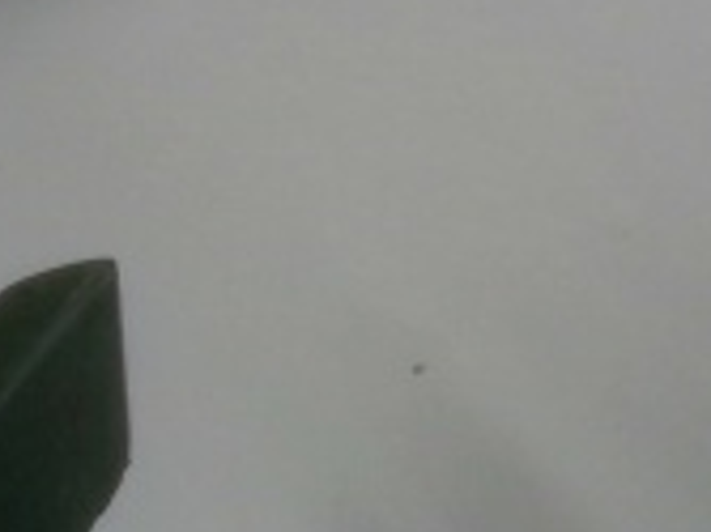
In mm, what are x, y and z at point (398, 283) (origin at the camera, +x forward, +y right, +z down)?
(228, 11, 4)

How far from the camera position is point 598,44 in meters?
0.27

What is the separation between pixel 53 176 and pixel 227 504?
0.12 m

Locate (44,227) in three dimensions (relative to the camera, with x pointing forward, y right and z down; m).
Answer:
(0.255, -0.085, -0.011)

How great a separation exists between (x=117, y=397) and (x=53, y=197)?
0.565 ft

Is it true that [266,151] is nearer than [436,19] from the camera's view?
Yes

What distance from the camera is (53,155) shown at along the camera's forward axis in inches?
10.73

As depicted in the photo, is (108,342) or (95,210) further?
(95,210)

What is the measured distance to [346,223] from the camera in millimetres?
242

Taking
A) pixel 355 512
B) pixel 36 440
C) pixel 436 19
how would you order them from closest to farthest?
pixel 36 440 → pixel 355 512 → pixel 436 19

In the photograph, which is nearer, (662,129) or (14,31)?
(662,129)

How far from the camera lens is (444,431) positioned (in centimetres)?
20.2

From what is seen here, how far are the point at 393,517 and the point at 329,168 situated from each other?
0.335ft

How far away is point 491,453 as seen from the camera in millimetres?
197

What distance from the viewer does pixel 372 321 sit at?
0.729 feet

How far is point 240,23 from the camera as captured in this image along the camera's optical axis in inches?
11.80

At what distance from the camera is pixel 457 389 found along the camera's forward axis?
0.682 ft

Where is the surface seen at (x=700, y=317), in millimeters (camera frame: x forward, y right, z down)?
(211, 79, 12)

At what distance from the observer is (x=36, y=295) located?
0.09 metres

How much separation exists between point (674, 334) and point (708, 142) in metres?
0.06

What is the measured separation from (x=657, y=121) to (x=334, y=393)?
0.12 meters

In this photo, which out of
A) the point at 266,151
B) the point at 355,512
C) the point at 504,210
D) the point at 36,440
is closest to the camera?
the point at 36,440

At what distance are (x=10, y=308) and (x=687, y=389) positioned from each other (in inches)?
6.09
